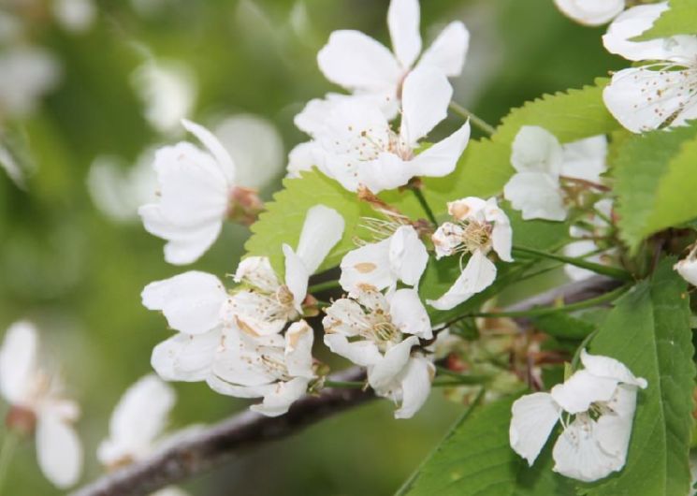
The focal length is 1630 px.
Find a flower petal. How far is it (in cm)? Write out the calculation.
Location: (188, 300)
Opposite edges: (142, 295), (222, 305)
Size in pixels = sqrt((222 - 142)^2 + (305 - 295)^2) = 81 px
True size: about 1.2 cm
Distance = focal length * true size / size in pixels = 1630 * 1.2 / 81 = 24.1 cm
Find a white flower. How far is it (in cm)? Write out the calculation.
Location: (378, 144)
Opposite edges: (294, 165), (468, 122)
Size in pixels = sqrt((468 - 294)^2 + (165 - 122)^2) = 179 px
True size: about 2.7 cm
Distance = focal length * true size / size in pixels = 1630 * 2.7 / 179 = 24.6 cm
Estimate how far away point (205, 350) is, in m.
0.251
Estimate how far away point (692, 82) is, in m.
0.241
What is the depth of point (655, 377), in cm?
23.4
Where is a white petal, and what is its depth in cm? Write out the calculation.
Location: (647, 97)
Opposite edges: (604, 101), (691, 94)
Size in pixels = sqrt((691 - 604)^2 + (101 - 94)^2) = 87 px
True size: about 1.3 cm
Distance = focal length * true size / size in pixels = 1630 * 1.3 / 87 = 24.4 cm
